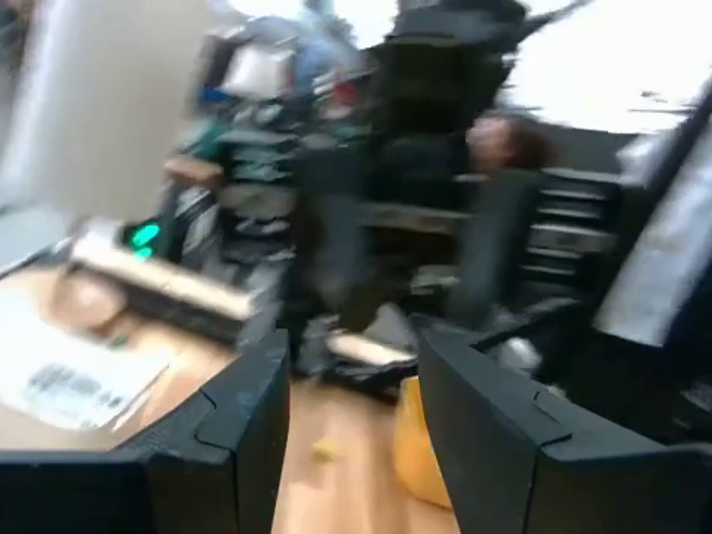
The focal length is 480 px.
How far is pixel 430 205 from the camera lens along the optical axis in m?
0.228

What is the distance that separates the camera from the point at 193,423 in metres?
0.062

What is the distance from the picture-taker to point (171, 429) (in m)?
0.060

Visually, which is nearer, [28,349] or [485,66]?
[485,66]

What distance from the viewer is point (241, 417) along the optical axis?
6.4 centimetres

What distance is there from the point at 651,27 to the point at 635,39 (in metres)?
0.117

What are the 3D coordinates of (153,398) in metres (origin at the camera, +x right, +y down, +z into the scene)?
(-0.228, 0.148, 0.520)

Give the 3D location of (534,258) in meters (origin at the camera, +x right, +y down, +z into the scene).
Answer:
(0.081, -0.004, 0.228)

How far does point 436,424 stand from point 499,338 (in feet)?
2.002

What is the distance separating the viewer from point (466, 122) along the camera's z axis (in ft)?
0.741

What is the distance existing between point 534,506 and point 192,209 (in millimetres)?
2208

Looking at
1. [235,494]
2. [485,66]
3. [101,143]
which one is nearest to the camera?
[235,494]

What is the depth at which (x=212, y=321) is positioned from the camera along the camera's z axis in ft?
2.282

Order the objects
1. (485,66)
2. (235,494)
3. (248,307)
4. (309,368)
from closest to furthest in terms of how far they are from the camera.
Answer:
(235,494) → (485,66) → (309,368) → (248,307)

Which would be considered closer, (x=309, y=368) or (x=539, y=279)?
(x=539, y=279)

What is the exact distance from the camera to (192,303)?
726 mm

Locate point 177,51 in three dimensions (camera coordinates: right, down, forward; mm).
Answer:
(-173, -209, 450)

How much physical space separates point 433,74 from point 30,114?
434 millimetres

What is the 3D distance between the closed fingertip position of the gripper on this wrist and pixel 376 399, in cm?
62.0

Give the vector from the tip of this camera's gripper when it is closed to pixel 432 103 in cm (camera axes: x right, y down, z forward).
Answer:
(3.4, -9.4, 11.2)

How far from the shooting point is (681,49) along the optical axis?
148.34 inches

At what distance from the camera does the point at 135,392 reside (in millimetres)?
403

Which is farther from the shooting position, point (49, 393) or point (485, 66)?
point (49, 393)

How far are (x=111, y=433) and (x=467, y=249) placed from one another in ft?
1.125

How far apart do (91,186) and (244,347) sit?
0.302 metres

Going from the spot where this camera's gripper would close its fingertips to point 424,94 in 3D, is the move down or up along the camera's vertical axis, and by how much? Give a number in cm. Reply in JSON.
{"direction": "up", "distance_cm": 9.8}

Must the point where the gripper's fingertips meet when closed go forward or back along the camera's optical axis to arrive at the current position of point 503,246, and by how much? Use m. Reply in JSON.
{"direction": "forward", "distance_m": 0.085}
